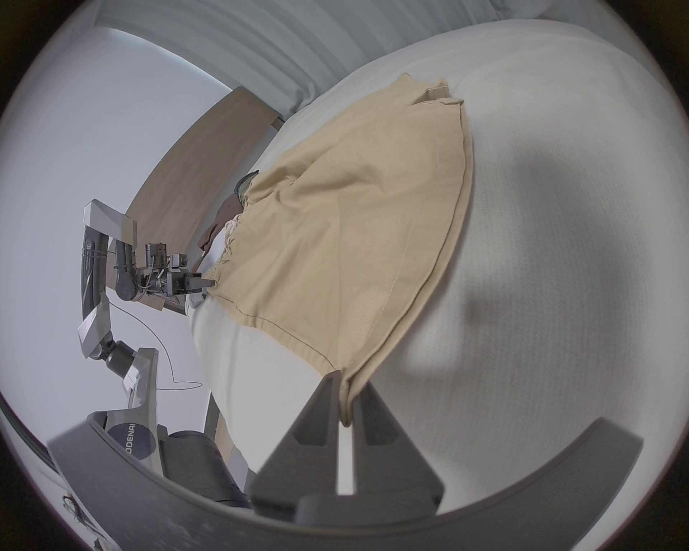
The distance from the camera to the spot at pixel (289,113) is 102 cm.
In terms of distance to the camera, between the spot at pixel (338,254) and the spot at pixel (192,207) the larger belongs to the spot at pixel (192,207).
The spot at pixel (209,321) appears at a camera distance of 34 cm.
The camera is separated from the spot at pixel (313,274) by 16 cm.
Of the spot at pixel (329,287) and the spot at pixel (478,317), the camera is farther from the spot at pixel (329,287).
